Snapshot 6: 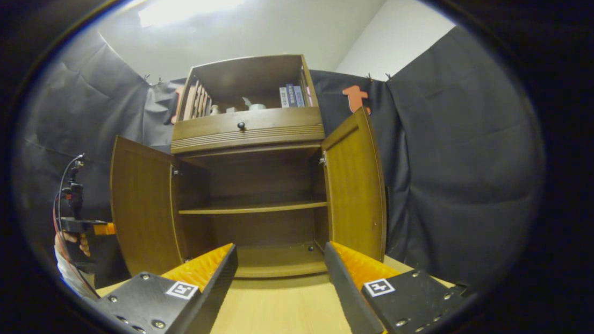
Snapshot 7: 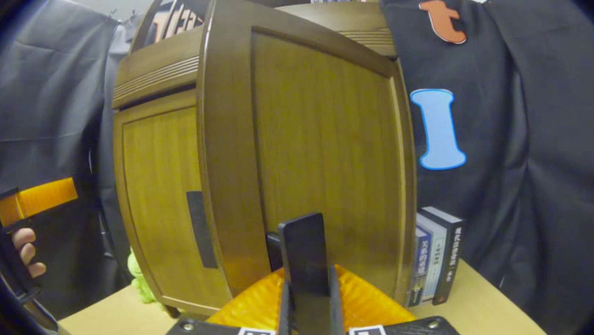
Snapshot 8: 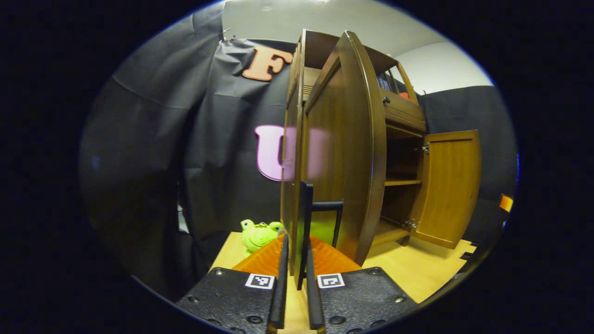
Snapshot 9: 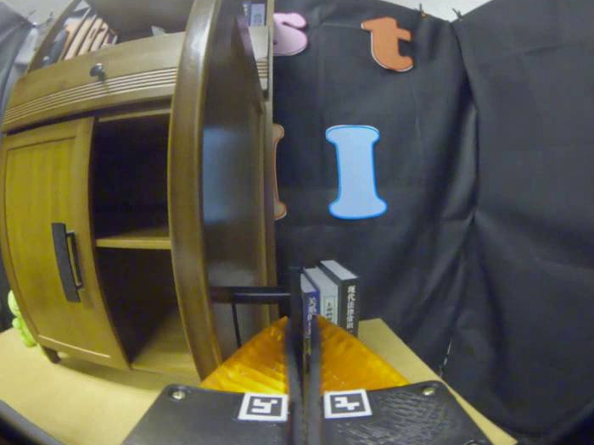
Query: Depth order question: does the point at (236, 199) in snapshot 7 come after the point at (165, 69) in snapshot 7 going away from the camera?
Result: No.
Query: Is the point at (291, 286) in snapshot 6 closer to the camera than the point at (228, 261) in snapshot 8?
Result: No.
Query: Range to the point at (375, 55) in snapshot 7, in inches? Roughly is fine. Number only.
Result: 9
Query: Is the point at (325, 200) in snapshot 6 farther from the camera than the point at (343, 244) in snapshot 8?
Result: Yes.
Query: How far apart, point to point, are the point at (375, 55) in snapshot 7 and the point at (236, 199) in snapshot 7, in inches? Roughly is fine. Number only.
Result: 9
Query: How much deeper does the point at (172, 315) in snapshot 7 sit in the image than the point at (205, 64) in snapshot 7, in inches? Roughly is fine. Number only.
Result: 11
